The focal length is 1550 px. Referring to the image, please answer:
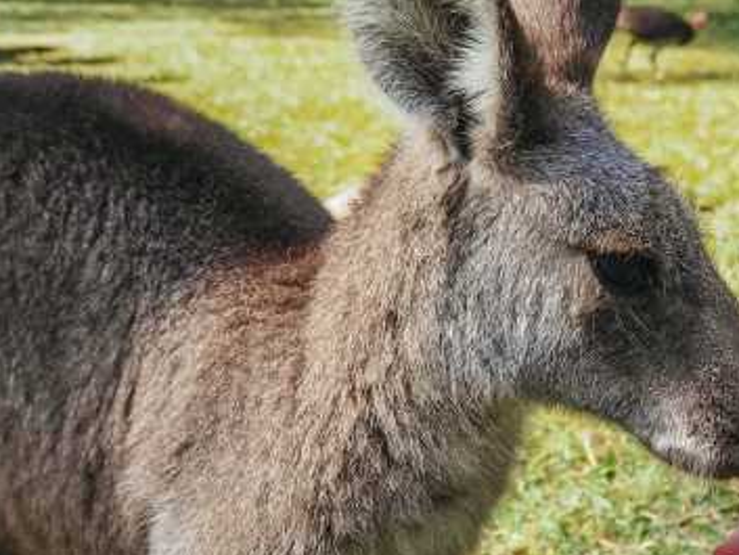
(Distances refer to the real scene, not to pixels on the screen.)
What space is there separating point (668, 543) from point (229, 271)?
3.49 ft

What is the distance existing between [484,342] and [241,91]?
16.9 feet

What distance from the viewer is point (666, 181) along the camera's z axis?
1.71m

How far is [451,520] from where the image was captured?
1.78m

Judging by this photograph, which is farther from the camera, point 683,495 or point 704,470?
point 683,495

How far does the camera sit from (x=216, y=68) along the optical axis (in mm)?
7461

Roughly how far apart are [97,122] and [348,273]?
429 mm

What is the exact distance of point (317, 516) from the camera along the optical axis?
5.68 feet

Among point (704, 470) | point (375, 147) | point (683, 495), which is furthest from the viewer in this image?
point (375, 147)

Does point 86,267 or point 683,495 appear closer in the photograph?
point 86,267

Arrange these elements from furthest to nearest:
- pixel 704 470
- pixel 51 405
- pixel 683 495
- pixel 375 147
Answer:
pixel 375 147, pixel 683 495, pixel 51 405, pixel 704 470

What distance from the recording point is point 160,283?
192 centimetres

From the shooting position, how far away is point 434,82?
1.67m

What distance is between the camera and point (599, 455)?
2.93 metres

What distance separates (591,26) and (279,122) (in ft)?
13.5

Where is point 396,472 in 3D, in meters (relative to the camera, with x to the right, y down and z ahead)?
(0.03, 0.22, 1.74)

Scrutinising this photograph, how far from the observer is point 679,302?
5.38 ft

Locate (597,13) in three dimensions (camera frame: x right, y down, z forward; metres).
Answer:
(0.28, -0.32, 1.86)

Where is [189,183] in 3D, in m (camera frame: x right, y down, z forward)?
(-0.22, -0.12, 1.98)

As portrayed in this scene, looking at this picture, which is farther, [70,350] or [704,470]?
[70,350]

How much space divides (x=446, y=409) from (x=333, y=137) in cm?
392

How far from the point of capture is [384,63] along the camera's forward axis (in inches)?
65.0

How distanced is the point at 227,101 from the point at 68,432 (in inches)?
181
